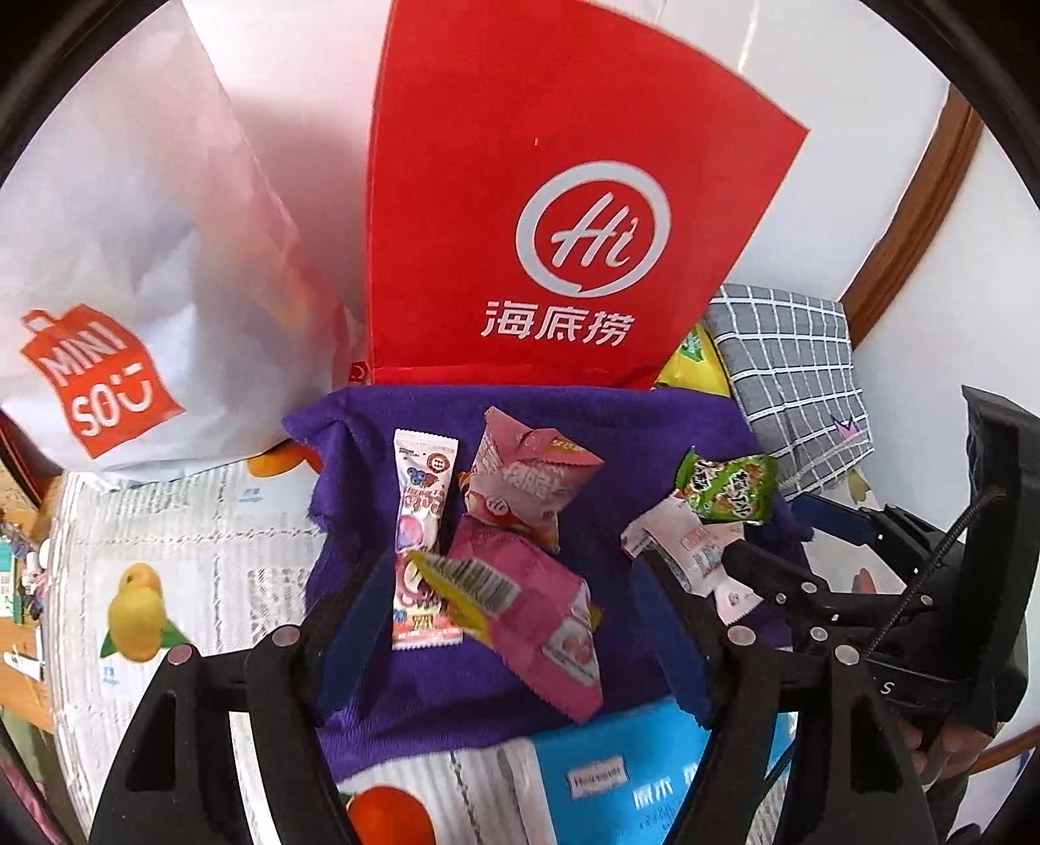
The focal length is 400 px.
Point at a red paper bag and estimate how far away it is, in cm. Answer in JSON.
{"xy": [572, 177], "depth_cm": 14.9}
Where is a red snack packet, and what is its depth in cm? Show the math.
Location: (525, 473)
Endpoints: (475, 456), (572, 498)
Size in the image = sqrt((572 - 475)^2 + (498 - 456)^2) = 106 px
Actual size: about 5.3 cm
Depth = focal length * actual size / size in the image = 400 * 5.3 / 106 = 20.0 cm
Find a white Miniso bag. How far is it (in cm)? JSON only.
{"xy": [179, 347], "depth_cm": 12.4}
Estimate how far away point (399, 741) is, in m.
0.137
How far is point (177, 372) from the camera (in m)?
0.132
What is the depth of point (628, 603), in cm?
23.5
